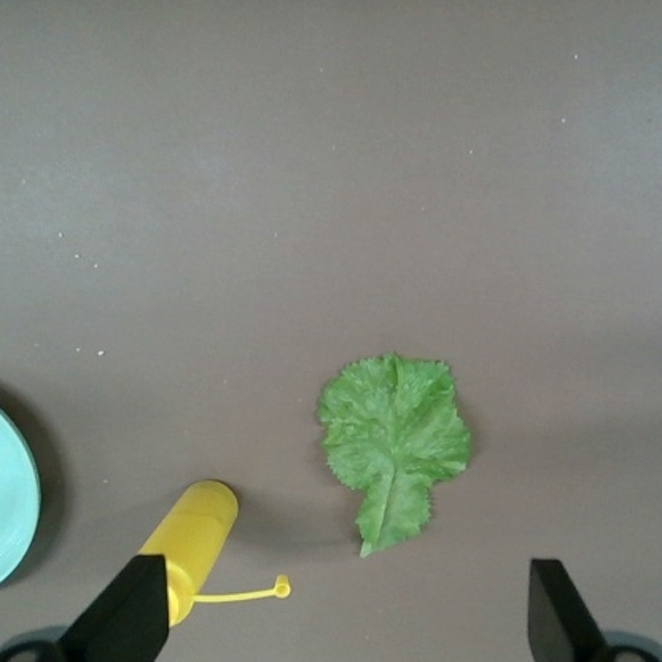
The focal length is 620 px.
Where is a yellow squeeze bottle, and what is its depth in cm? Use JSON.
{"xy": [191, 535], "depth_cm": 42.0}
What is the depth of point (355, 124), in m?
0.46
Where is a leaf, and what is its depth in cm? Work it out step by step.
Pixel: (397, 440)
Opposite edges: (368, 359), (427, 520)
Span in the image = sqrt((427 - 368)^2 + (520 - 359)^2) = 171 px
True span: about 14.3 cm
Depth = focal length * true span / span in the image = 620 * 14.3 / 171 = 51.8 cm
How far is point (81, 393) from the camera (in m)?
0.49
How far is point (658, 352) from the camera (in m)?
0.49
